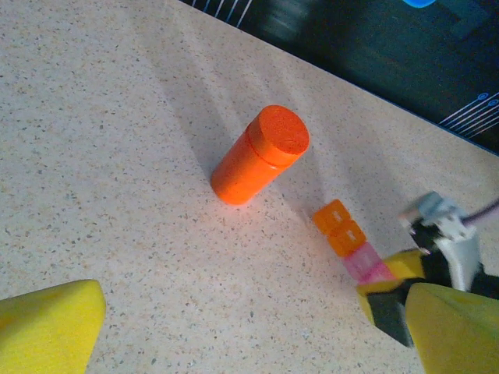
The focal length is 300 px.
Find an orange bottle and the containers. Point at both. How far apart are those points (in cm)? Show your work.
Orange bottle: at (260, 155), depth ~ 25.3 cm
Containers: at (349, 240), depth ~ 33.1 cm
Difference in the image plane ~ 13.2 cm
Depth difference = 33.1 - 25.3 = 7.8 cm
Total distance = sqrt(difference in the image plane**2 + depth difference**2) = sqrt(13.2**2 + 7.8**2) = 15.3 cm
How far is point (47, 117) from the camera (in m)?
0.277
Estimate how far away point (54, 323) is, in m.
0.071
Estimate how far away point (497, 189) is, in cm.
66.0
